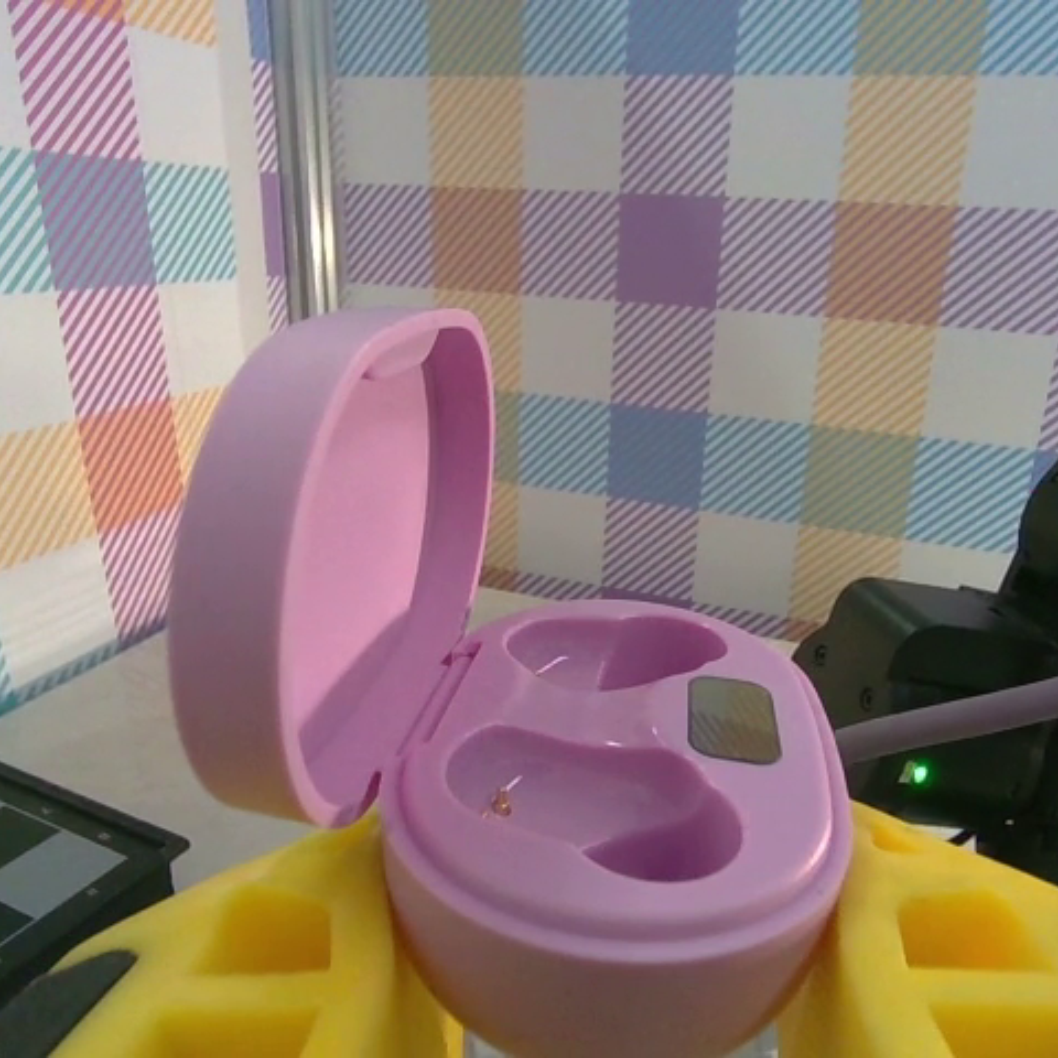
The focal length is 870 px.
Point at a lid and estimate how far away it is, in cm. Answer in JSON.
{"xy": [338, 574], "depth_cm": 8.2}
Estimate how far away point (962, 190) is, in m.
0.638
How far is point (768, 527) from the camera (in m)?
0.761
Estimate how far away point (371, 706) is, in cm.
8.8
